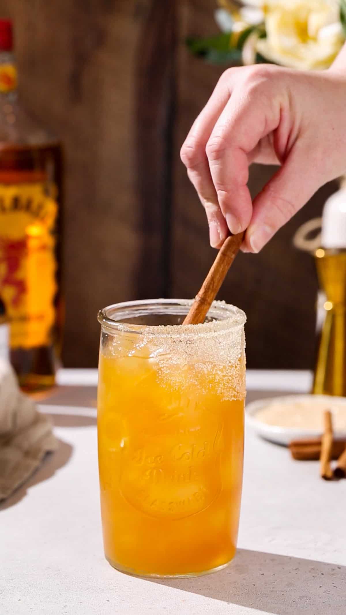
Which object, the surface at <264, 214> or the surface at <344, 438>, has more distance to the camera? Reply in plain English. That would be the surface at <344, 438>.
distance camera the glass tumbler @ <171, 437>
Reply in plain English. About 578mm.
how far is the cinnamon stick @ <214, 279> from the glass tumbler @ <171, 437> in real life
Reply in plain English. 80mm
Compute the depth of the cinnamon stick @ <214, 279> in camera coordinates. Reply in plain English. 601mm from the camera.
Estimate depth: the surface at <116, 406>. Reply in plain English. I'd estimate 587mm.
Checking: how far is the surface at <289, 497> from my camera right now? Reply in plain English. Depth: 698mm.
